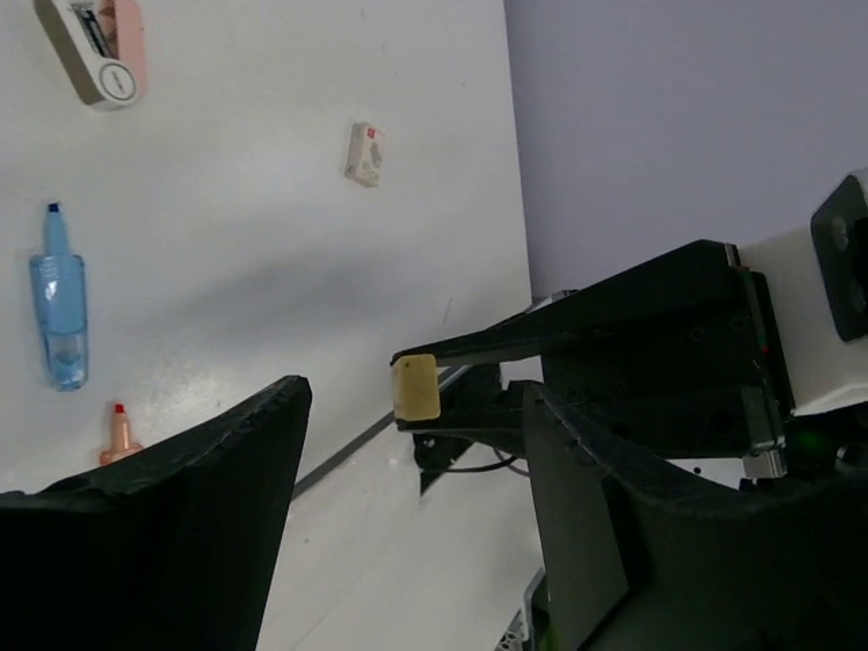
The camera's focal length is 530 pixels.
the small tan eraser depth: 189 mm
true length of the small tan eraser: 23 mm
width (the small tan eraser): 16 mm
